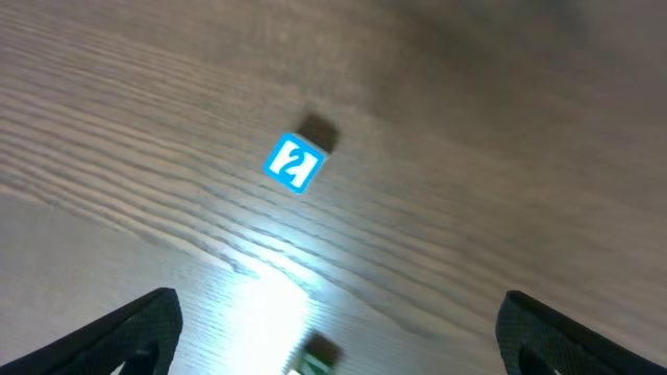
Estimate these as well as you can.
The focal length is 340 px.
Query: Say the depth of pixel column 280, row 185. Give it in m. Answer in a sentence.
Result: Pixel column 280, row 185 has a depth from the camera of 0.247 m.
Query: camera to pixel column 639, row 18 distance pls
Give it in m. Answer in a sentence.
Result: In camera coordinates, pixel column 639, row 18 has a depth of 0.212 m.
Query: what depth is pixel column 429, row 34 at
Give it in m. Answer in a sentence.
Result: The distance from the camera to pixel column 429, row 34 is 0.225 m.
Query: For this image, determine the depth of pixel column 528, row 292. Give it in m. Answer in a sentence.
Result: Pixel column 528, row 292 lies at roughly 0.238 m from the camera.
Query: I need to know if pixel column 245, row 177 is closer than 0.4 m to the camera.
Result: yes
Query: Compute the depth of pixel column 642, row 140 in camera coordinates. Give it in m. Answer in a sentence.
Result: Pixel column 642, row 140 lies at roughly 0.219 m from the camera.
